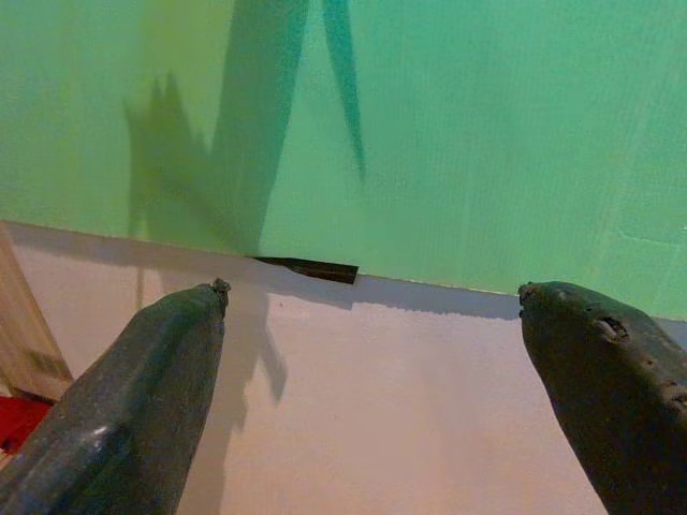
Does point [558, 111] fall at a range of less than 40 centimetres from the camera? yes
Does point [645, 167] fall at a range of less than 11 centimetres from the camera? no
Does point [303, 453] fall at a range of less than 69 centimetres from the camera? yes
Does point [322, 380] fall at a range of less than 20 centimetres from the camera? no
